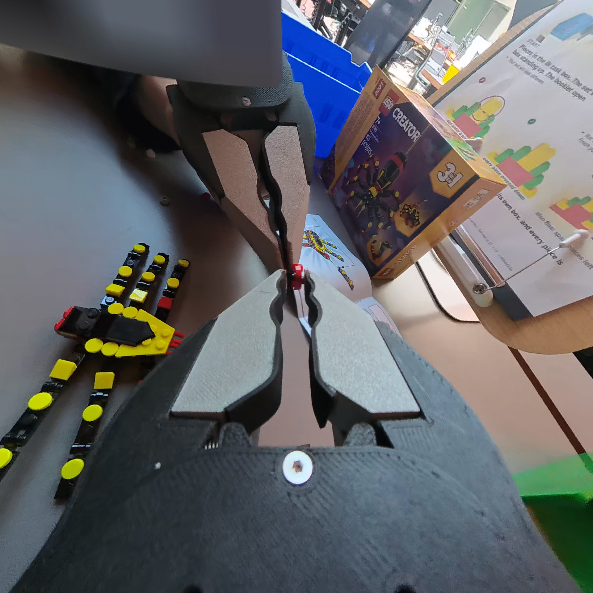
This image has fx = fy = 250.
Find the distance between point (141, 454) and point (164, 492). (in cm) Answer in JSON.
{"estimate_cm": 1.3}
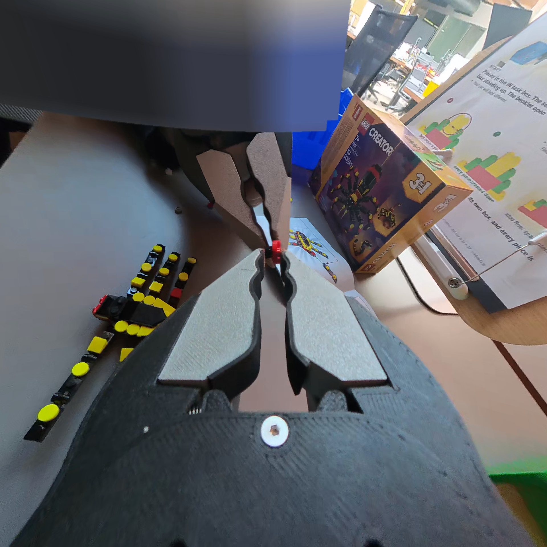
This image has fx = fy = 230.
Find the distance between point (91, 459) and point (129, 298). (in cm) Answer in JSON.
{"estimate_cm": 15.4}
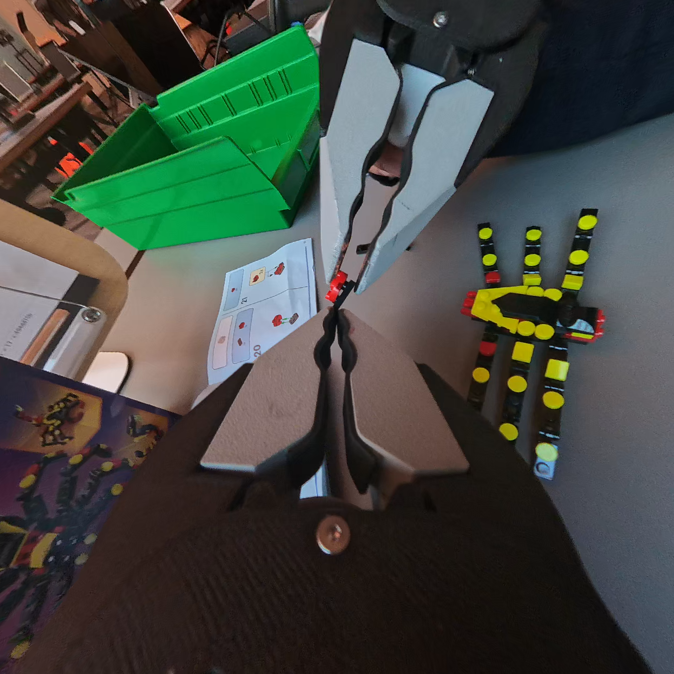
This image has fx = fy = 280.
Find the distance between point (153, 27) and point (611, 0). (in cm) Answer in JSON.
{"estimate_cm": 93.8}
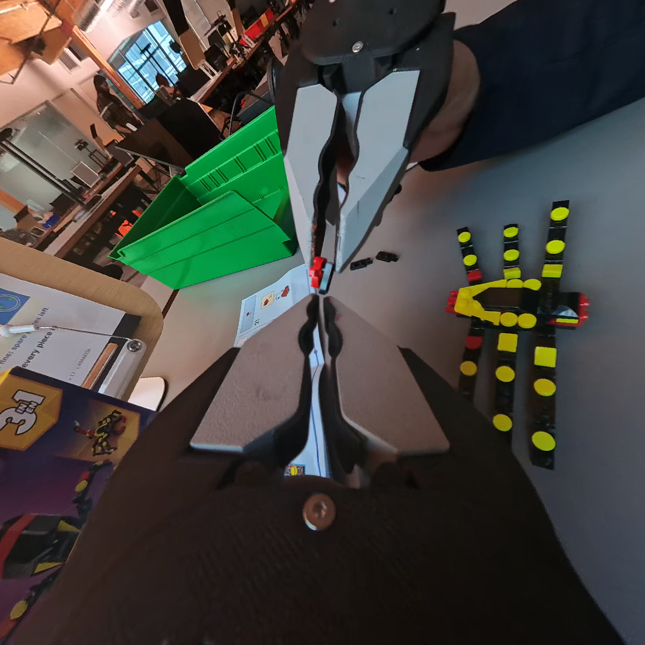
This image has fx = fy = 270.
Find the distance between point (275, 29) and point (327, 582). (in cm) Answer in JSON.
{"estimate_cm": 527.4}
